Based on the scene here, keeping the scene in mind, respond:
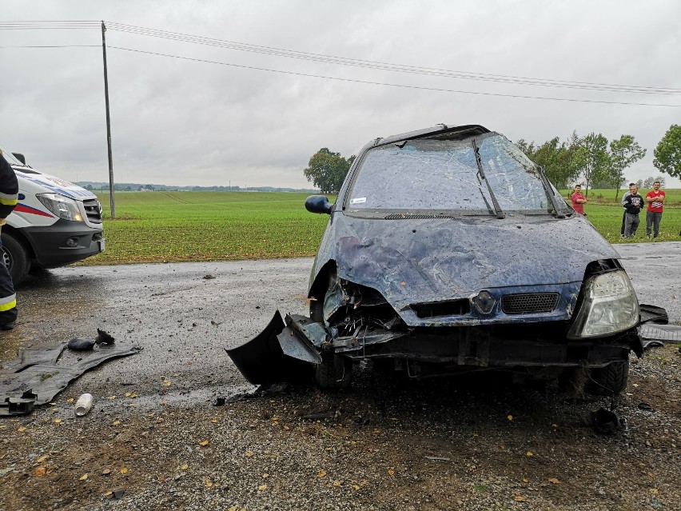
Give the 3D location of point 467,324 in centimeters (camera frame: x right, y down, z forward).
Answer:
(67, 36, 276)

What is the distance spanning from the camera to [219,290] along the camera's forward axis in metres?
7.69

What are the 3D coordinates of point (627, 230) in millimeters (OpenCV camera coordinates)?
(9563, -825, 17453)

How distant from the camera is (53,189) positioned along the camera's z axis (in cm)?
764

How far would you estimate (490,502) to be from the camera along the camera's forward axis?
2441mm

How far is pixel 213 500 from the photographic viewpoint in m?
2.46

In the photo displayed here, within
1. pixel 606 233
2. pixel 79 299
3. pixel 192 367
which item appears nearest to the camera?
pixel 192 367

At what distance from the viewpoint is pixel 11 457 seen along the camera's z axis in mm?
2846

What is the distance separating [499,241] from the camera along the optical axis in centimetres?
327

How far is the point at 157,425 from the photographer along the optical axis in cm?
326

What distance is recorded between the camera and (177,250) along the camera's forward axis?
13188mm

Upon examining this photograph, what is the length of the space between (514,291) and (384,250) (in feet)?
2.78

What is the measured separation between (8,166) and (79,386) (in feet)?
9.15

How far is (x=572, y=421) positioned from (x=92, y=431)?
9.82 feet

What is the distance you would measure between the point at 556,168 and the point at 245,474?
73.1m

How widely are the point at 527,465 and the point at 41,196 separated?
7.31 metres

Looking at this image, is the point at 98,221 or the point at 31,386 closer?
the point at 31,386

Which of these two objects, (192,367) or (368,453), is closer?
(368,453)

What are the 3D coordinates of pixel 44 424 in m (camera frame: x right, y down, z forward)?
(-1.85, 1.05, 3.27)

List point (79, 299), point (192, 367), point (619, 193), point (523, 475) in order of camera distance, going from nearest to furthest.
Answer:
point (523, 475)
point (192, 367)
point (79, 299)
point (619, 193)

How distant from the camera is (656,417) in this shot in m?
3.42

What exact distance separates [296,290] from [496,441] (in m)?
4.90

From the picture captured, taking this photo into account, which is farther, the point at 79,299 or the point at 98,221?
the point at 98,221
